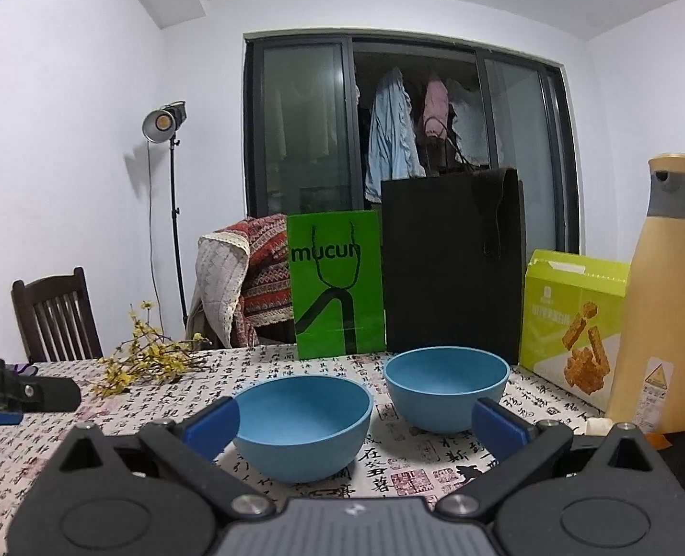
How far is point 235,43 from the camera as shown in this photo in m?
1.898

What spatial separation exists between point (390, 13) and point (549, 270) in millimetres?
2388

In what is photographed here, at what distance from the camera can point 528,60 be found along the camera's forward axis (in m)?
2.134

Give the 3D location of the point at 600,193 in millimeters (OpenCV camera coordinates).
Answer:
(2017, -732, 2226)

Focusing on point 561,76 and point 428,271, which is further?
point 561,76

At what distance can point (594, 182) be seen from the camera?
2214 mm

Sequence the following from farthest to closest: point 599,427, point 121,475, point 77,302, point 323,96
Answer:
1. point 323,96
2. point 77,302
3. point 599,427
4. point 121,475

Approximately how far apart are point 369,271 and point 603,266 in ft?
1.357

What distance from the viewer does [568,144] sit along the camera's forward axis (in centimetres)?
224.9

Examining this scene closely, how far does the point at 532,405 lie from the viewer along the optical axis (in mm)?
413

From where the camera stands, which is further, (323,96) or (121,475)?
(323,96)

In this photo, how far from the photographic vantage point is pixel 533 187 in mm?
2339

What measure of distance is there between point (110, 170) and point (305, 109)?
4.042 ft

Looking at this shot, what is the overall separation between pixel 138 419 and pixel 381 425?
1.179 ft

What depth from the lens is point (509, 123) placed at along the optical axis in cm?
225.1

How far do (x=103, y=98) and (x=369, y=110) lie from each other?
2063mm

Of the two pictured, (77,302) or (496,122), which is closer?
(77,302)

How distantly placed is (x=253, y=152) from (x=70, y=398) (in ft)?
7.017

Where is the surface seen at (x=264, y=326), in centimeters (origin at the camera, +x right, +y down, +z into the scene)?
(-30.2, 18.4, 135.5)

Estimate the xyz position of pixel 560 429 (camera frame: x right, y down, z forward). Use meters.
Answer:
(0.058, 0.039, 0.075)

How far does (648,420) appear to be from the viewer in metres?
0.231

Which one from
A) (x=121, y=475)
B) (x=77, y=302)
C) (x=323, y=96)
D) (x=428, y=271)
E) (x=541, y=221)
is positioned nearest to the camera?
(x=121, y=475)

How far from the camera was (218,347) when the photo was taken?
1340 millimetres
